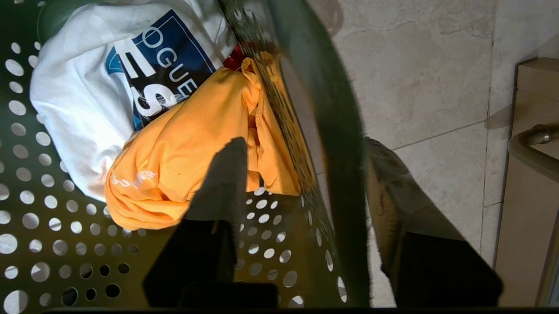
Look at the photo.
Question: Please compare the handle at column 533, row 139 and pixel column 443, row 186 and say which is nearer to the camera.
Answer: the handle at column 533, row 139

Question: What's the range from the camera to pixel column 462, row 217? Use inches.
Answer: 24.2 in

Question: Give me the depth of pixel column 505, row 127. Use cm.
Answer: 52.6 cm

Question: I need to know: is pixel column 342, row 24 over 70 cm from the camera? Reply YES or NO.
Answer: NO

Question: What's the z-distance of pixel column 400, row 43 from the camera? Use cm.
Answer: 43.2 cm

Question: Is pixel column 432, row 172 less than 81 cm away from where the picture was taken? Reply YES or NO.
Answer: YES

